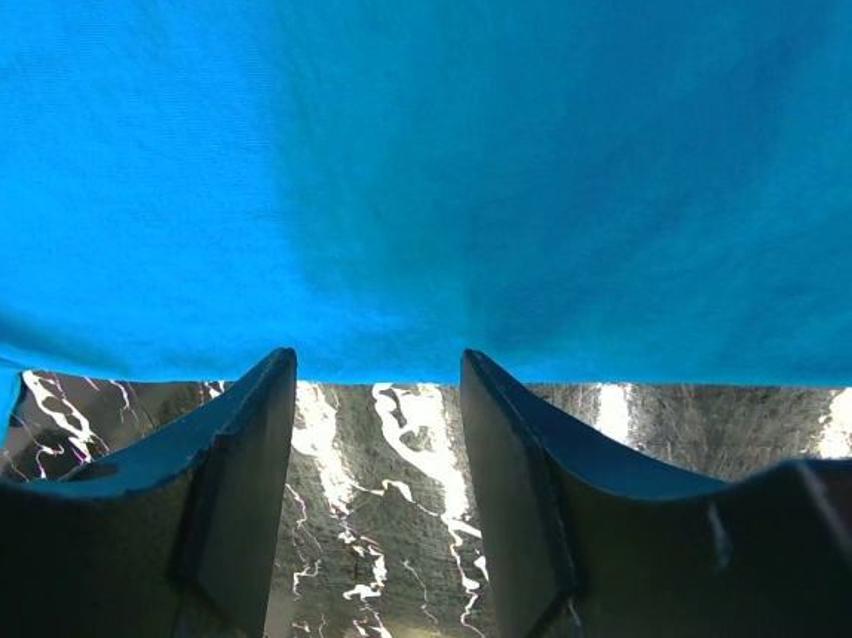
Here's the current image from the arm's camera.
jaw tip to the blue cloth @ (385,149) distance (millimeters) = 54
